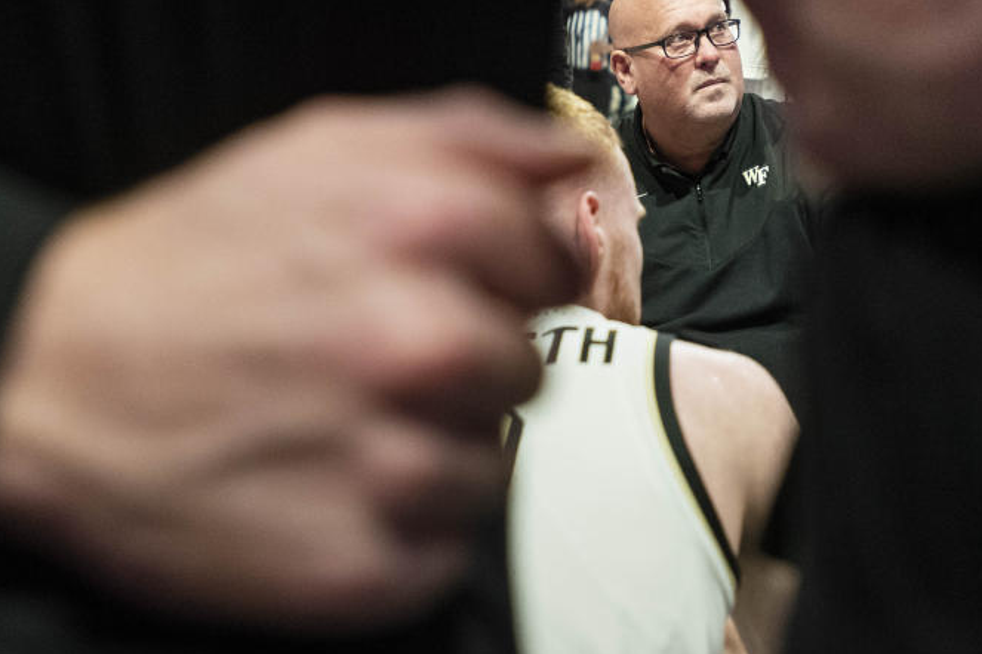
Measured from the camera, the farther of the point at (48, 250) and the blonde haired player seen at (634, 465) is the blonde haired player seen at (634, 465).
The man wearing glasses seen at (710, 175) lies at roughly 2.33 meters from the camera.
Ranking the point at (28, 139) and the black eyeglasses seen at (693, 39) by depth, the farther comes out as the black eyeglasses seen at (693, 39).
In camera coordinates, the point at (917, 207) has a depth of 0.94 meters.
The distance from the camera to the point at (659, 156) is 2.36 meters.
